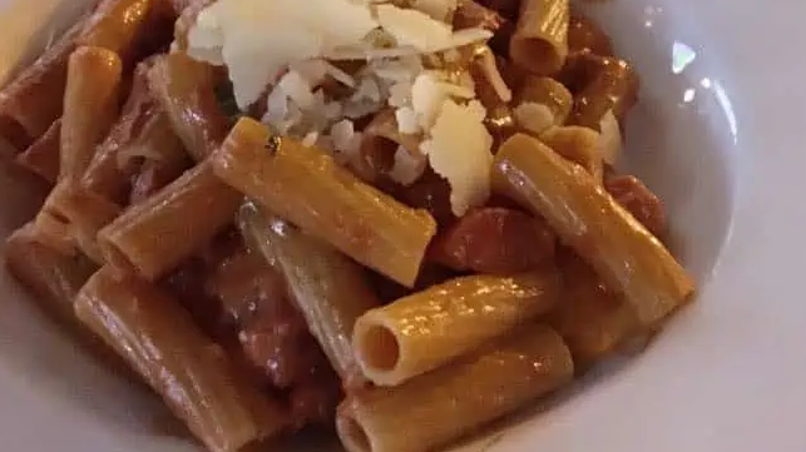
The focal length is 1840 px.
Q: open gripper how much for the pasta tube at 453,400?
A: 0.7 inches
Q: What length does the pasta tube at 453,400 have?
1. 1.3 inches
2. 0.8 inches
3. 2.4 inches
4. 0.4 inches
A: 3
